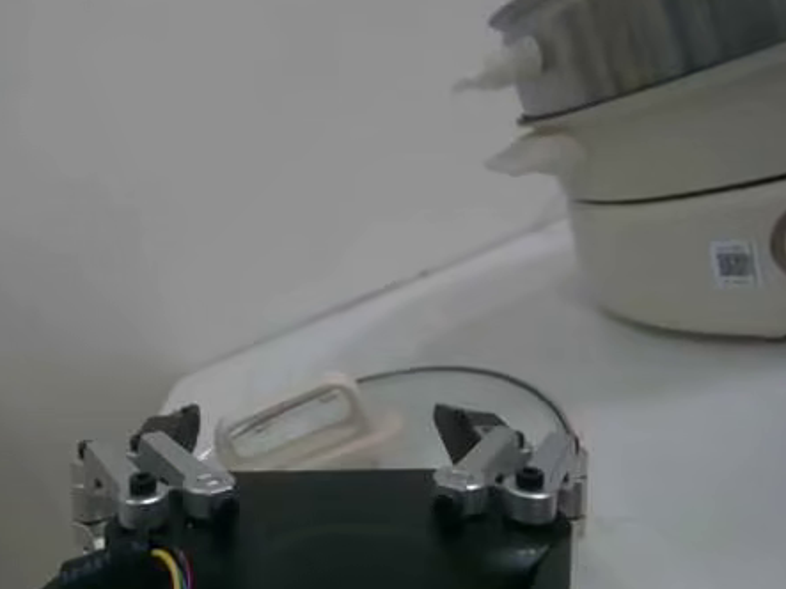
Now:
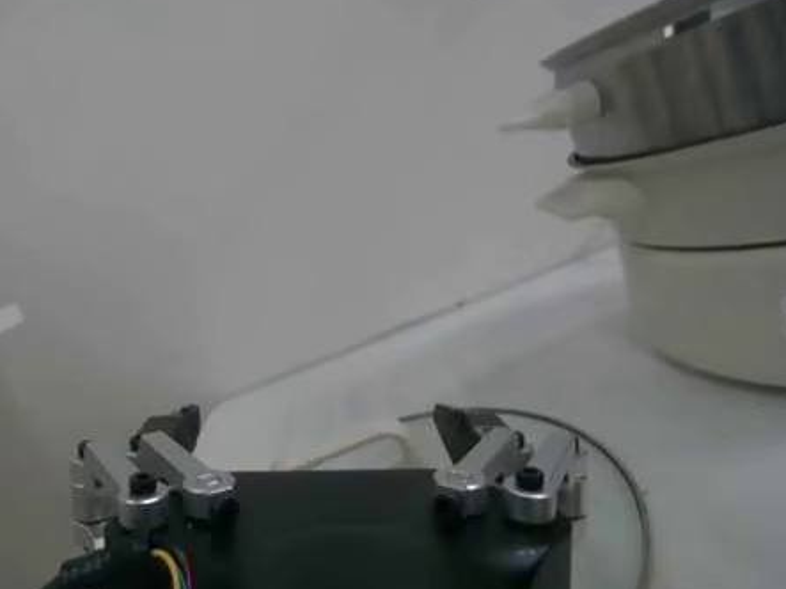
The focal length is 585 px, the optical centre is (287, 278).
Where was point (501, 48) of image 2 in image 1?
[461, 18]
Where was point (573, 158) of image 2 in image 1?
[522, 119]
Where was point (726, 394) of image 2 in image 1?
[663, 345]
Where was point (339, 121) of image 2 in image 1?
[301, 91]
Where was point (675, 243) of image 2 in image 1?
[614, 196]
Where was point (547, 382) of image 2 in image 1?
[498, 341]
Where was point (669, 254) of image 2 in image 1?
[610, 208]
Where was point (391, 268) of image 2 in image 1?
[353, 239]
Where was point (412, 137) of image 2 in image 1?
[373, 107]
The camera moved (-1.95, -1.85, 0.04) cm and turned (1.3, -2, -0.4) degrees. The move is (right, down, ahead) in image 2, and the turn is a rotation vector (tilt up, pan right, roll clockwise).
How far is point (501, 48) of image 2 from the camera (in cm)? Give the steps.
Same point in image 1: (461, 18)
Lens distortion: small
With the camera's turn undone = (461, 18) rotated by (-1.3, 2, 0.4) degrees = (483, 32)
Shift in x = 483 - 501 = -18 px
Pixels from centre = 483 - 287 = 196 px
Depth = (focal length · move right - pixels from centre · move ahead) / shift = (585 · (-1.95) - 196 · 0.04) / (-18) = (-1140.75 - 7.84) / (-18) = -1148.59 / (-18) = 63.8 cm
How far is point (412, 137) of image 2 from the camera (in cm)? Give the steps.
Same point in image 1: (373, 107)
Lens distortion: small
With the camera's turn undone = (373, 107) rotated by (-1.3, 2, 0.4) degrees = (395, 121)
Shift in x = 395 - 412 = -17 px
Pixels from centre = 395 - 287 = 108 px
Depth = (focal length · move right - pixels from centre · move ahead) / shift = (585 · (-1.95) - 108 · 0.04) / (-17) = (-1140.75 - 4.32) / (-17) = -1145.07 / (-17) = 67.4 cm
